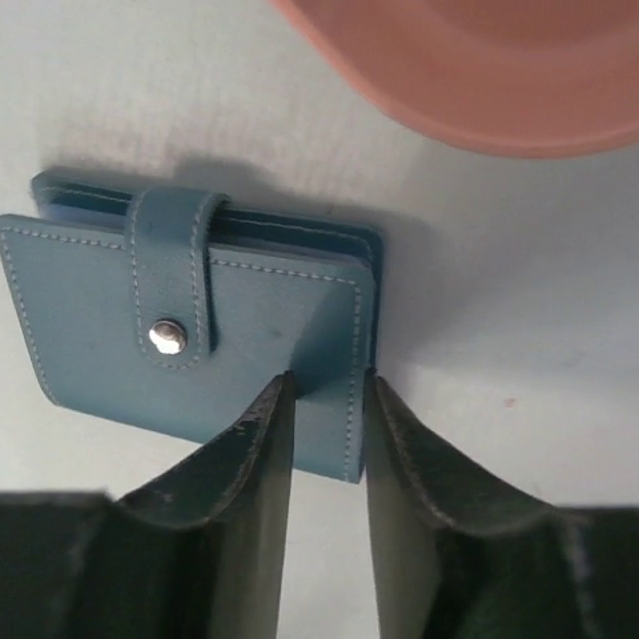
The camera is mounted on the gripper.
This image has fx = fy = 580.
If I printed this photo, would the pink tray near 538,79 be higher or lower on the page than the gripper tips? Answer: higher
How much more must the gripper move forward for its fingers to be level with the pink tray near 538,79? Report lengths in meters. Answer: 0.017
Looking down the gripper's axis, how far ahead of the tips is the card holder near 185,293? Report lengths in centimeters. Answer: 1.3
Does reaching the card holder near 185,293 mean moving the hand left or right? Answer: left
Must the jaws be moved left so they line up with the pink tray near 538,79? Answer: nope
